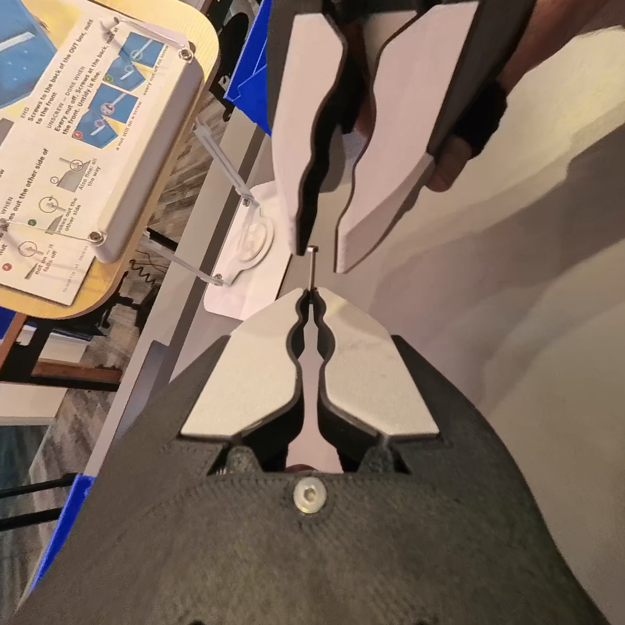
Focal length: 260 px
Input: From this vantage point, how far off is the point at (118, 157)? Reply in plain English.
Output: The point at (118, 157) appears at a camera distance of 0.243 metres.
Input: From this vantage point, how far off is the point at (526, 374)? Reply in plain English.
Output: The point at (526, 374) appears at a camera distance of 0.168 metres.
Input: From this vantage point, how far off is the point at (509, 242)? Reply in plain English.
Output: The point at (509, 242) appears at a camera distance of 0.197 metres.
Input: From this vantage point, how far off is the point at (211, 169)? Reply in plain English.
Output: The point at (211, 169) appears at a camera distance of 0.608 metres.
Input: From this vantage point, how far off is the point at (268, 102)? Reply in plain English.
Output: The point at (268, 102) appears at a camera distance of 0.115 metres.
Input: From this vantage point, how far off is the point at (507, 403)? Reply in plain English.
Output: The point at (507, 403) appears at a camera distance of 0.169 metres.
